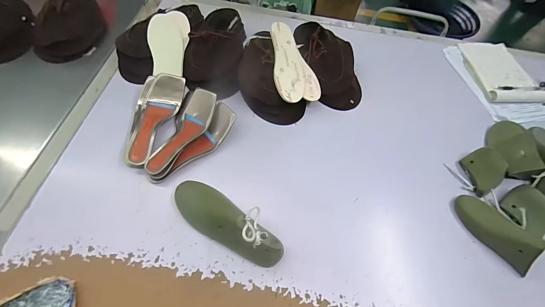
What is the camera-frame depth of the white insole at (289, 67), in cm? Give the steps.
Opposite edges: (284, 23), (290, 103)
True size across the line of sight ≈ 20.7 cm
Size in the image = √((290 - 284)² + (103 - 23)²) = 80 px
Focal length ≈ 280 px
Depth = focal length × true size / size in the image = 280 × 20.7 / 80 = 72.5 cm
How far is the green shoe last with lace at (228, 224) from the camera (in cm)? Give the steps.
Opposite edges: (175, 189), (281, 259)
True size across the line of sight ≈ 24.1 cm
Size in the image = √((281 - 175)² + (259 - 189)²) = 127 px
Depth = focal length × true size / size in the image = 280 × 24.1 / 127 = 53.1 cm
